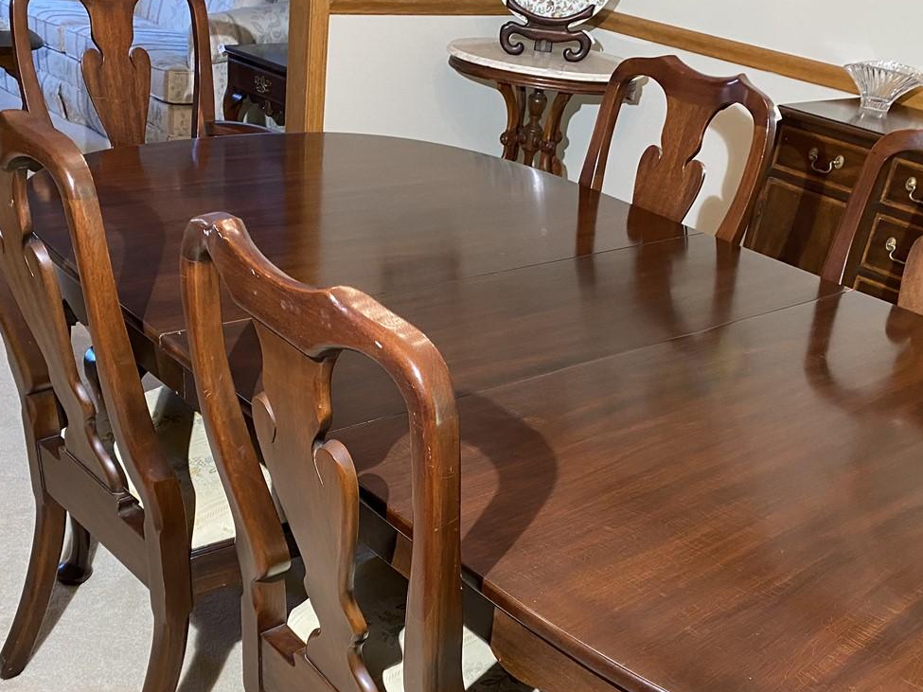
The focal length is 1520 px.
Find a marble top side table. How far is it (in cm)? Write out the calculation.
Pixel: (532, 93)
Edge pixels: (450, 43), (562, 111)
Size in the image = √((562 - 450)² + (111 - 43)²) = 131 px
Actual size ≈ 32.5 cm
Distance from the camera = focal length × actual size / size in the image = 1520 × 32.5 / 131 = 377.1 cm
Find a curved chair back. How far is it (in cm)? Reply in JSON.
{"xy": [332, 496], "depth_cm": 158.2}
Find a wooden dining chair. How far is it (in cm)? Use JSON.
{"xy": [66, 411], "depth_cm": 209.2}
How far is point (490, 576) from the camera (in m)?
1.617
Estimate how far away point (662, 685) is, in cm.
152.0
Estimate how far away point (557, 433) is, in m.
1.859
